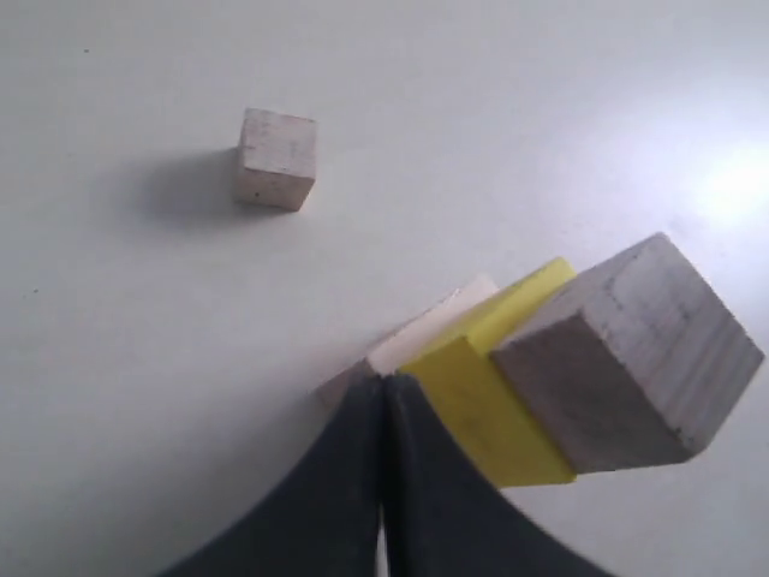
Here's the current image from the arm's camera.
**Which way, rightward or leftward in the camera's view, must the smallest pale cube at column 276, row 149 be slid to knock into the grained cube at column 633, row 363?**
rightward

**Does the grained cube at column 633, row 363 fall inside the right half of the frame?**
yes

